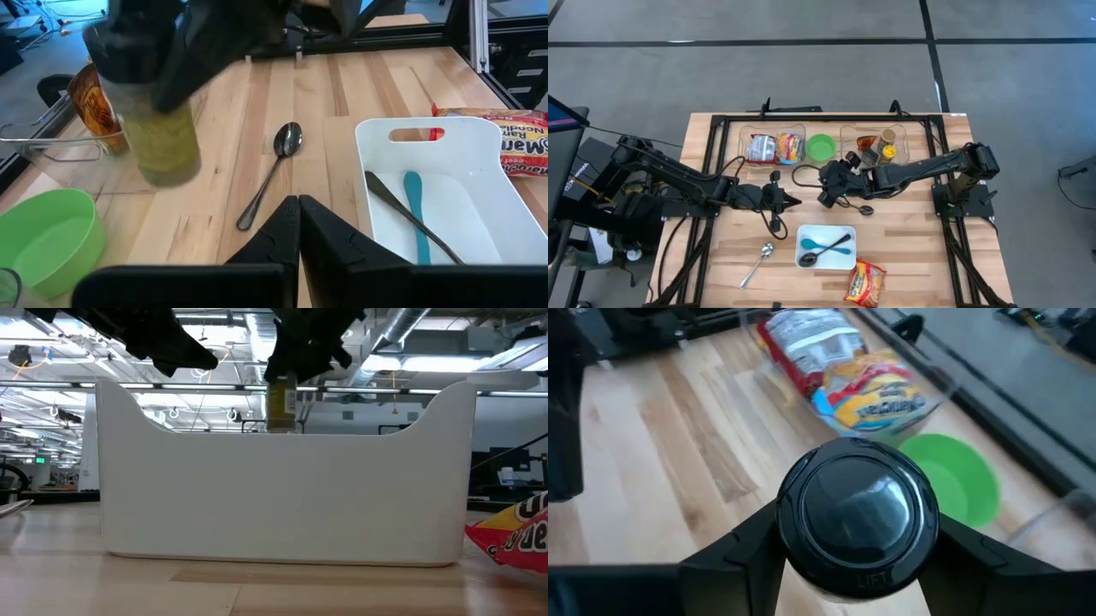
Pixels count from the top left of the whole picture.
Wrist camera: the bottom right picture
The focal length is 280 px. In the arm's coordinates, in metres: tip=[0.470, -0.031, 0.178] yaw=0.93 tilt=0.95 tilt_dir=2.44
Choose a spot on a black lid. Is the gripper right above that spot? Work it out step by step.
Black lid: pixel (858, 513)
Where the gripper would land: (849, 509)
Gap right in the picture ≈ -0.004 m
Gap up in the picture ≈ -0.016 m
Picture right, in the arm's axes = (cos(yaw), sin(yaw)) = (cos(0.93), sin(0.93)) = (0.598, 0.802)
Picture up, in the arm's axes = (-sin(yaw), cos(yaw)) = (-0.802, 0.598)
Move = gap right * picture right + gap up * picture up = -0.004 * (0.598, 0.802) + (-0.016) * (-0.802, 0.598) = (0.010, -0.013) m
Target = tip + move = (0.470, -0.031) + (0.010, -0.013) = (0.480, -0.044) m
Length of the move = sqrt(0.010^2 + (-0.013)^2) = 0.016 m
Lined up (within 0.02 m)? 0.016 < 0.02, so yes
